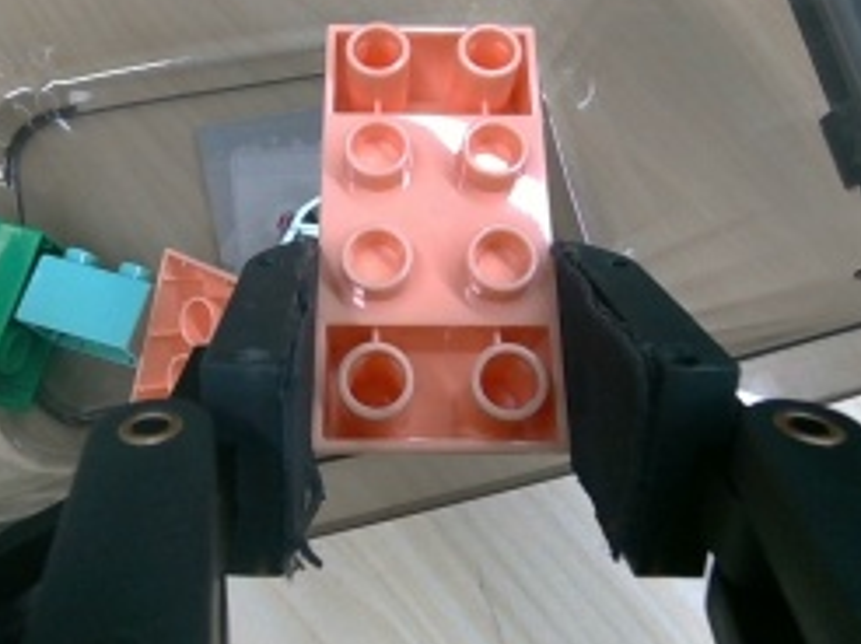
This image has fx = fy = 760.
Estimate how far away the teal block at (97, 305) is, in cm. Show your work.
Real span ≈ 3.3 cm
Opposite edges: (30, 281), (143, 321)
Span in pixels = √((143 − 30)² + (321 − 281)²) = 120 px
Depth = focal length × real span ÷ span in pixels = 760 × 3.3 ÷ 120 = 20.9 cm
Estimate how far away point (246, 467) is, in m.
0.076
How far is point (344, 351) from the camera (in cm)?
10.8
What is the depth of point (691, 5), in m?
0.288
